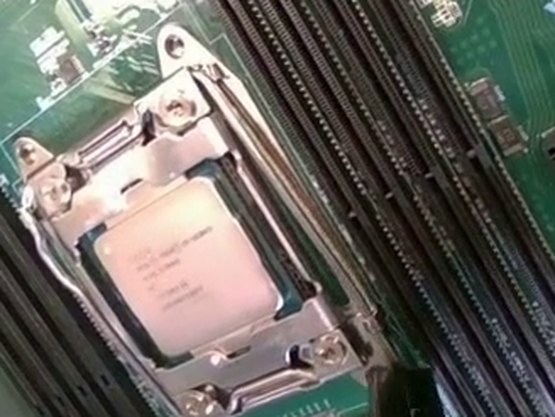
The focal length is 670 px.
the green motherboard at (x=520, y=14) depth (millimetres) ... 128
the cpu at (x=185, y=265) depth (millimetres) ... 171
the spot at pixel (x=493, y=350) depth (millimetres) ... 150
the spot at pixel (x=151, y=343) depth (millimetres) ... 188
